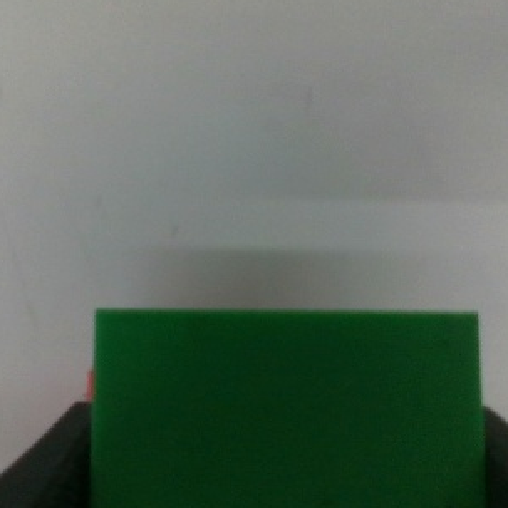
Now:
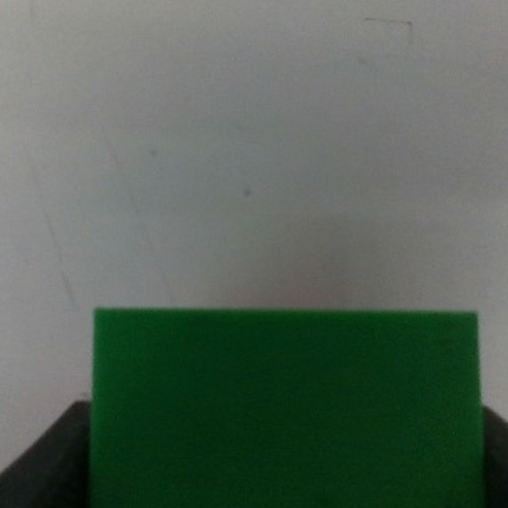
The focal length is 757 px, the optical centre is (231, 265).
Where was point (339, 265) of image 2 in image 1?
[256, 280]
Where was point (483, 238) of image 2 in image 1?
[377, 256]
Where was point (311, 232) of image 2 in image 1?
[233, 253]
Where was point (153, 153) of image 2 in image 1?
[103, 192]
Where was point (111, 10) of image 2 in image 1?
[68, 76]
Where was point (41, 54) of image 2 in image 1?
[11, 114]
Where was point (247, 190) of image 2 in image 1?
[180, 220]
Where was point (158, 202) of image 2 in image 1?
[107, 231]
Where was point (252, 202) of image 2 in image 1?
[184, 229]
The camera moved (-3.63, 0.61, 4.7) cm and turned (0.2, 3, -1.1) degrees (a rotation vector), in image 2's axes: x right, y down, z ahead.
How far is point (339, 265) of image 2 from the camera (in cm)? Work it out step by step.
Match in image 1: (256, 280)
Lens distortion: small
Corrected for the turn = (256, 280) rotated by (-0.2, -3, 1.1) degrees = (216, 283)
Parallax in x = 216 - 339 = -123 px
Pixels from centre = 216 - 231 = -15 px
Depth = (focal length * move right - pixels from centre * move ahead) / parallax = (757 * (-3.63) - (-15) * 4.7) / (-123) = (-2747.91 - (-70.5)) / (-123) = -2677.41 / (-123) = 21.8 cm
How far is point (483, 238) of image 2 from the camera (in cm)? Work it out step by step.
Match in image 1: (377, 256)
Lens distortion: small
Corrected for the turn = (377, 256) rotated by (-0.2, -3, 1.1) degrees = (336, 261)
Parallax in x = 336 - 483 = -147 px
Pixels from centre = 336 - 231 = 105 px
Depth = (focal length * move right - pixels from centre * move ahead) / parallax = (757 * (-3.63) - 105 * 4.7) / (-147) = (-2747.91 - 493.5) / (-147) = -3241.41 / (-147) = 22.1 cm
